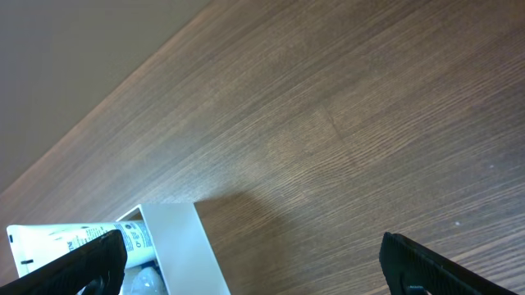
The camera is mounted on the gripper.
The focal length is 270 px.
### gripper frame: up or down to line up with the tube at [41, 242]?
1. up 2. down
2. down

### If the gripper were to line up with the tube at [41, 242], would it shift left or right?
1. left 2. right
1. left

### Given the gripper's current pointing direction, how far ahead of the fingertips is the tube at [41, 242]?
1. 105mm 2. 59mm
1. 105mm

